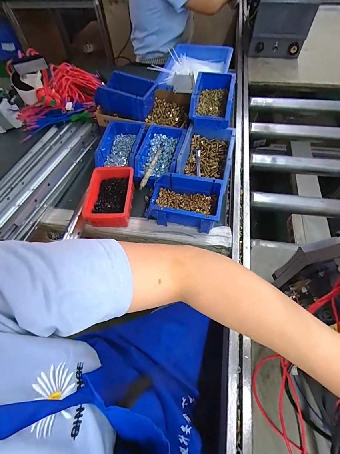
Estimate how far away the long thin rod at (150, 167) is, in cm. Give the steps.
Endpoints: (160, 148), (139, 190)
Actual size ~ 11.6 cm
Size in the image = sqrt((160 - 139)**2 + (190 - 148)**2) = 47 px
Focal length ~ 230 px
Depth = focal length * actual size / size in the image = 230 * 11.6 / 47 = 56.8 cm
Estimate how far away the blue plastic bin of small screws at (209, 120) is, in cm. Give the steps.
Endpoints: (212, 73), (212, 128)
Actual size ~ 14.5 cm
Size in the image = 128 - 73 = 55 px
Depth = focal length * actual size / size in the image = 230 * 14.5 / 55 = 60.6 cm
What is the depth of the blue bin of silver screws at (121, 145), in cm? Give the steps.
Endpoints: (95, 166), (144, 123)
Actual size ~ 17.5 cm
Size in the image = sqrt((144 - 95)**2 + (166 - 123)**2) = 65 px
Depth = focal length * actual size / size in the image = 230 * 17.5 / 65 = 61.9 cm
